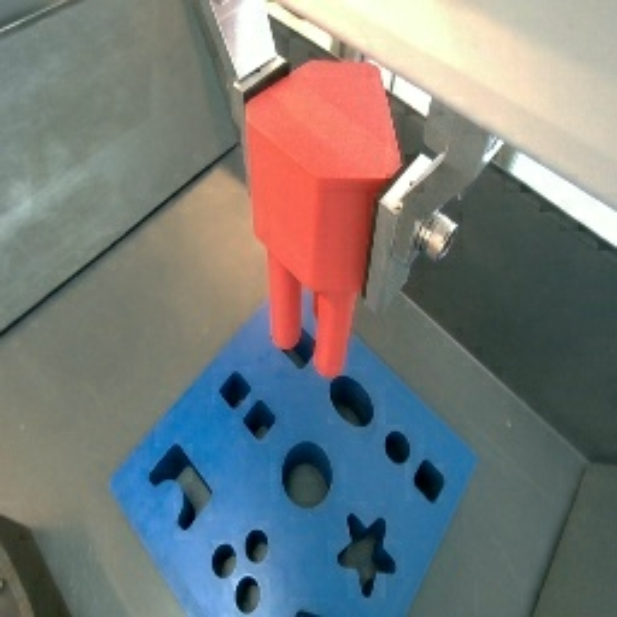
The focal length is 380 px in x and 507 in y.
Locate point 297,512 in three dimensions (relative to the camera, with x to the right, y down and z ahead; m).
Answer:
(-0.003, 0.128, 0.313)

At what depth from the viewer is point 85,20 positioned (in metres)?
0.406

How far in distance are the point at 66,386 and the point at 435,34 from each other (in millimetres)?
450

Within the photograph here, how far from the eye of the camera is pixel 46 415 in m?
0.392

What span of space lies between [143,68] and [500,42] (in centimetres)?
49.9

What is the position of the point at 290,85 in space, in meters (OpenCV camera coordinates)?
(-0.004, -0.060, 0.134)

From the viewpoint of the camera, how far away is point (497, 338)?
0.400m

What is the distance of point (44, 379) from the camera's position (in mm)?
409

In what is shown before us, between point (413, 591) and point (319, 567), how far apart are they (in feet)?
0.244

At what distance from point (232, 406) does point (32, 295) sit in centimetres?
26.8

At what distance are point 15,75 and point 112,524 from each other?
348 millimetres

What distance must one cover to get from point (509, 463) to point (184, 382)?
0.349 m

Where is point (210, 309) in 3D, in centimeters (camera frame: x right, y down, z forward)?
(-10.9, 0.1, 45.2)

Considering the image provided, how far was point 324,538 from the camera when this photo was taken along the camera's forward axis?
0.305 m

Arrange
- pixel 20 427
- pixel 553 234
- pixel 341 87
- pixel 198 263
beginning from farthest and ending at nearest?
1. pixel 198 263
2. pixel 20 427
3. pixel 553 234
4. pixel 341 87

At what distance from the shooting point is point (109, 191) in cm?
47.3

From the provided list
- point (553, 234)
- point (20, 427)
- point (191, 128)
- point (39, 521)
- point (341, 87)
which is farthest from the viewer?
point (191, 128)

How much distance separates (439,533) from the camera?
1.014 ft

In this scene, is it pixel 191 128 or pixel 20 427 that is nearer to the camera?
pixel 20 427

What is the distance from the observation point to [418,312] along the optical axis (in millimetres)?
461

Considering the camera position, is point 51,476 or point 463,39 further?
point 51,476

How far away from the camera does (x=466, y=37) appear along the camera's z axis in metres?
0.066
